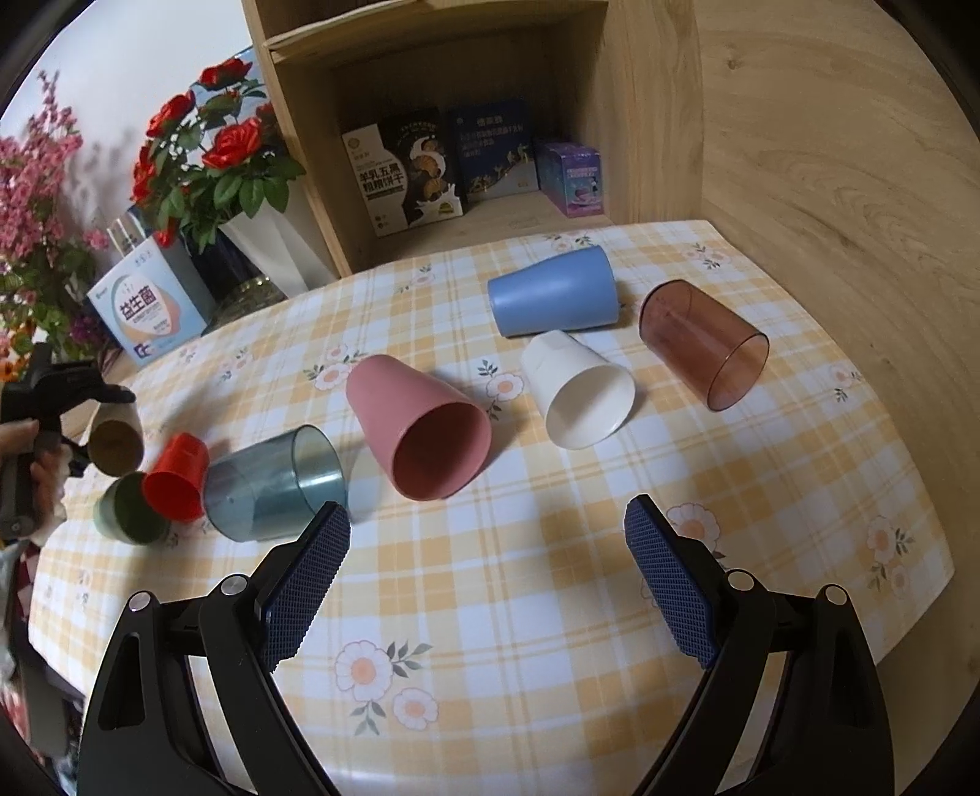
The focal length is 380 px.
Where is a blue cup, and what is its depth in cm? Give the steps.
Position in the image: (566, 291)
Opposite edges: (491, 310), (615, 282)
Size in pixels = √((615 − 491)² + (310 − 282)²) = 127 px
Actual size ≈ 10.5 cm
Depth = focal length × actual size ÷ size in pixels = 380 × 10.5 ÷ 127 = 31.4 cm
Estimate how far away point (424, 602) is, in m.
0.202
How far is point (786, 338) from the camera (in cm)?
28.3
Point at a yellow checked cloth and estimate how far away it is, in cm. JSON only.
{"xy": [488, 645], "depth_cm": 18.0}
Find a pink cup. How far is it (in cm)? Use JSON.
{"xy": [427, 435], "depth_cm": 27.3}
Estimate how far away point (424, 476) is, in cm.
24.9
